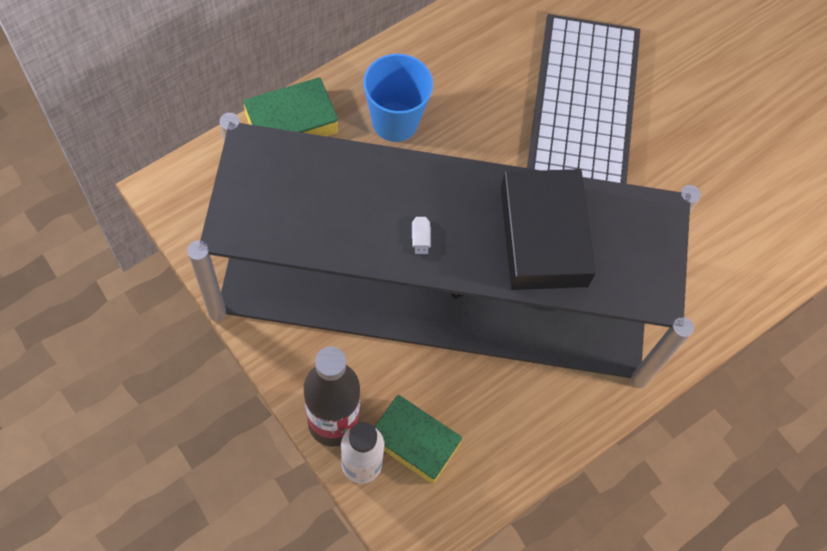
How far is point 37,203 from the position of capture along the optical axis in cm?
218.3

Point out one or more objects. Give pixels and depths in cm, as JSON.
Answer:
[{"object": "box", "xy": [547, 229], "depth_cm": 114.8}]

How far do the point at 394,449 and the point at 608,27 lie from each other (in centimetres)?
66.5

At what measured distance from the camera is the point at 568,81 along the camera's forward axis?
1.47 m

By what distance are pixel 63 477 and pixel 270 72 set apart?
2.677 feet

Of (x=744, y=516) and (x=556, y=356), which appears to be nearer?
(x=556, y=356)

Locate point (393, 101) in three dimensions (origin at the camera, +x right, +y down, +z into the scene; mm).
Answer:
(-27, -231, 1456)

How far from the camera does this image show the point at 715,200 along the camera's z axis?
1434 mm

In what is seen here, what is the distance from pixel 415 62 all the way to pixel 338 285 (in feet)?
0.98

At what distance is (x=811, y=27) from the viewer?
1.55 m

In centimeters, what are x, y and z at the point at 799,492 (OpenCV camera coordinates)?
(71.9, 40.3, 204.6)

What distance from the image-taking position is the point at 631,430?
131.1cm

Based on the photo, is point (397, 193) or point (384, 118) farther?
point (384, 118)

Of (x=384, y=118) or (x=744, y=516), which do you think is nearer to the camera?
(x=384, y=118)

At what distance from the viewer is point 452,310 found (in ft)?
4.42

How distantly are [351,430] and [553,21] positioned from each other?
67.6cm

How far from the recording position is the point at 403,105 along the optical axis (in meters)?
1.46

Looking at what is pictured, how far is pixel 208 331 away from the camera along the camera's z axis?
2.10m
